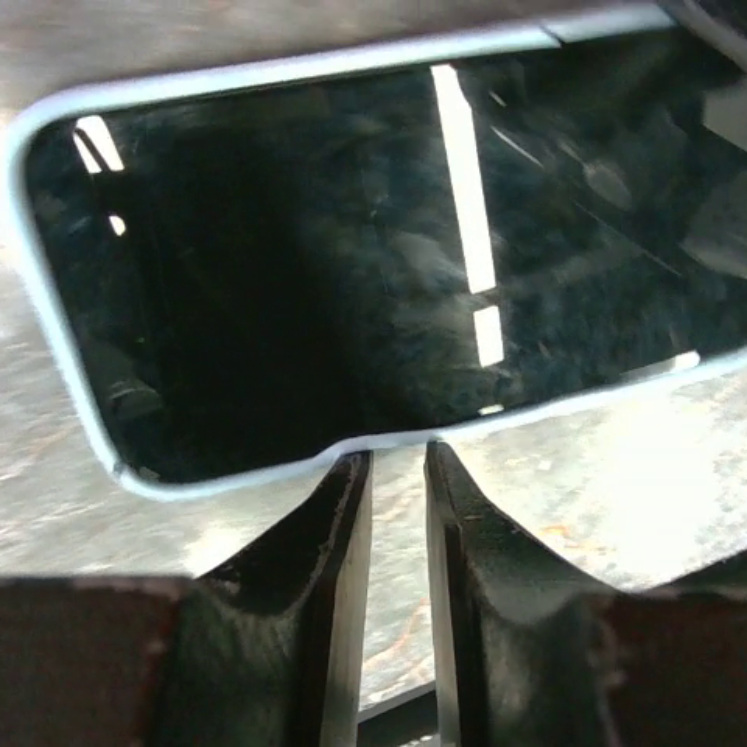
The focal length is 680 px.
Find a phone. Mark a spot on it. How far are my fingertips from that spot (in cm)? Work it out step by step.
Where the fingertips would meet: pixel (398, 459), depth ≈ 14.9 cm
Phone: pixel (402, 241), depth ≈ 12.8 cm
Ahead = object depth - fingertip depth = 12.8 - 14.9 = -2.1 cm
Right of the fingertips ≈ 0.1 cm
Down from the fingertips ≈ -4.4 cm
Total distance = √(ahead² + right² + down²) = √((-2.1)² + 0.1² + (-4.4)²) = 4.9 cm
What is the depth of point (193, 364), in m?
0.13
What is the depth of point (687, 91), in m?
0.13
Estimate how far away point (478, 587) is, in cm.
7.2
